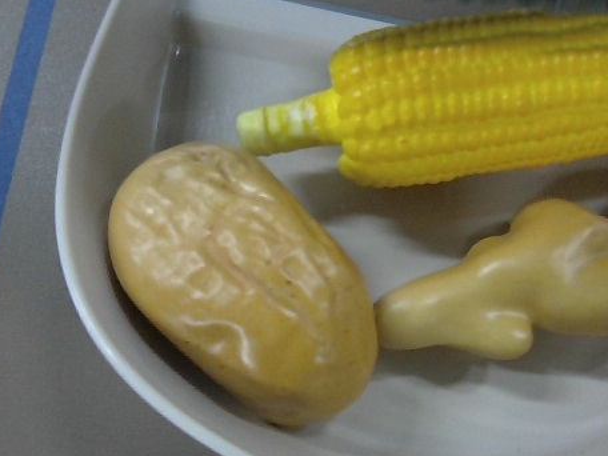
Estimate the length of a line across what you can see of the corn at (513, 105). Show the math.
True span ≈ 4.5 cm
Endpoints: (500, 14), (522, 167)
Apparent span = sqrt((522 - 500)^2 + (167 - 14)^2) = 155 px
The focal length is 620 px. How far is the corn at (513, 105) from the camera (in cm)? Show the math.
Distance from the camera = focal length * true span / apparent span = 620 * 4.5 / 155 = 18.0 cm
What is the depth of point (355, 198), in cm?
21.9
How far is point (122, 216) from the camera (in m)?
0.174
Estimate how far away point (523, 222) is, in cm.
19.4
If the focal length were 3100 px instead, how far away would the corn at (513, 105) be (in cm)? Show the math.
Distance from the camera = focal length * true span / apparent span = 3100 * 4.5 / 155 = 90.0 cm
